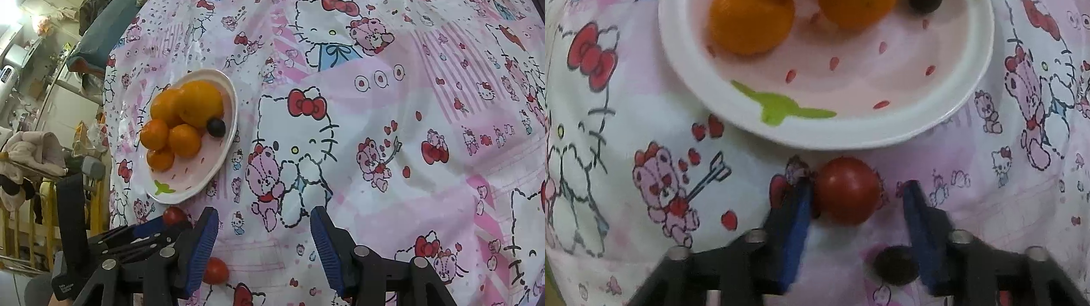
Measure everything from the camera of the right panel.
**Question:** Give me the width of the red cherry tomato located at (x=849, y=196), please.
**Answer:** 30mm

